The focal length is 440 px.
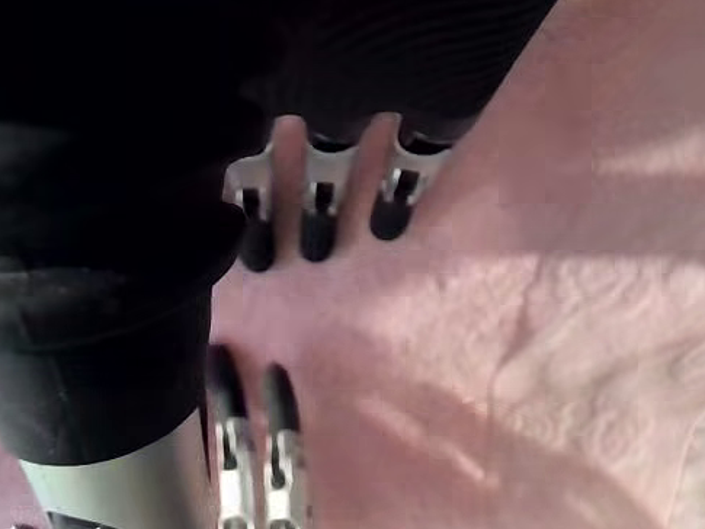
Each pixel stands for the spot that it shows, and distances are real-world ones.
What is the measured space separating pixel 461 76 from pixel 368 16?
28 millimetres

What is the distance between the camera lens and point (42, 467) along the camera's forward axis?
0.059 meters

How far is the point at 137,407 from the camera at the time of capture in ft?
0.195

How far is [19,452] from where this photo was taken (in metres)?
0.058

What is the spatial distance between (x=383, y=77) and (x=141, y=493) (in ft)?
0.253

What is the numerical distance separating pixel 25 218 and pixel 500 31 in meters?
0.066

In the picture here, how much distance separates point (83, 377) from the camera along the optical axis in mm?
54

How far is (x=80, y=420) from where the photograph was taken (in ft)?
0.185

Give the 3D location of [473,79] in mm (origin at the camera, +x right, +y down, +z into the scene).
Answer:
(20, -31, 78)

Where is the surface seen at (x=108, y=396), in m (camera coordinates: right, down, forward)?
(-0.034, 0.018, 0.057)

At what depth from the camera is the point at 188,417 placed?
0.068 meters

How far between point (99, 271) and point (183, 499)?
48mm

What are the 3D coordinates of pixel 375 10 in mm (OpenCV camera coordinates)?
(2, -29, 52)

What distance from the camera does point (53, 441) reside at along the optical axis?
2.22 inches

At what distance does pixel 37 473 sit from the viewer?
0.060 meters

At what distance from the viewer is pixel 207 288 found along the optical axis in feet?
0.204

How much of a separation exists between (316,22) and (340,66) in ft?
0.053

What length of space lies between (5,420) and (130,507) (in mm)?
24
